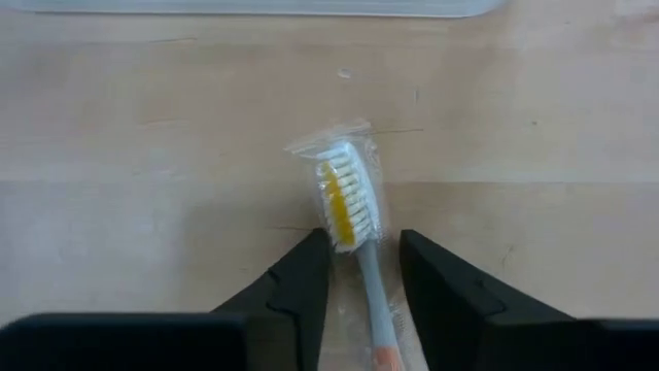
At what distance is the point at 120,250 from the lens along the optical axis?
0.100 metres

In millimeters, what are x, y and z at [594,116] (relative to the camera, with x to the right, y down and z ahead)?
(82, -22, 102)

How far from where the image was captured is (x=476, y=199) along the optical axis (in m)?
0.103

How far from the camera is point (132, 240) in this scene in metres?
0.100

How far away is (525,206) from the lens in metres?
0.103

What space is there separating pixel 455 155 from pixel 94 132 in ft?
0.355

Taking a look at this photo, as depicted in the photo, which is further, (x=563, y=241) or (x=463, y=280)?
(x=563, y=241)

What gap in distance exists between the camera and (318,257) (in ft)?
0.277

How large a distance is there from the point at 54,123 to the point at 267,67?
6.5 cm

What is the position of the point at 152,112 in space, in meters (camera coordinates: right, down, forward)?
(-0.053, -0.022, 0.098)

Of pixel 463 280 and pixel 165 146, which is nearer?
pixel 463 280

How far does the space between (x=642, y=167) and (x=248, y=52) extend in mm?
127

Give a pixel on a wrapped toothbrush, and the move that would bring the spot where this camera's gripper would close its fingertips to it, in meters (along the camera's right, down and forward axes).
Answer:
[354, 223], offset (-0.004, -0.010, -0.020)

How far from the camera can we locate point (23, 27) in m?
0.095

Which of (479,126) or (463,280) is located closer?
(463,280)

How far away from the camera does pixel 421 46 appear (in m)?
0.099

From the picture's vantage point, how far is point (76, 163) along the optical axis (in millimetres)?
98

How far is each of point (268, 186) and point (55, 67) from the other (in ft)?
0.231
